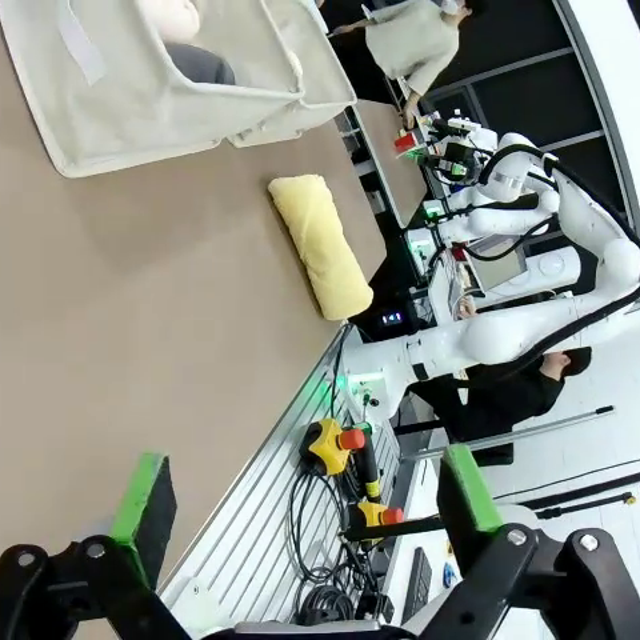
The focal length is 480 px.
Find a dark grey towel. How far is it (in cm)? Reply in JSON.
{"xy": [200, 63], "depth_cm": 44.7}
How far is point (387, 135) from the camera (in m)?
2.24
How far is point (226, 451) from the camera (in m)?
0.45
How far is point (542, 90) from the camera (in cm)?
371.6
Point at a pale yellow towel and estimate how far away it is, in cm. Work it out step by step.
Position in the image: (320, 243)
Edge pixels: (293, 176), (353, 316)
Span in the image = √((353 − 293)² + (316 − 176)²) = 152 px
True span ≈ 21.6 cm
Distance = focal length × true span ÷ span in the image = 480 × 21.6 ÷ 152 = 68.2 cm
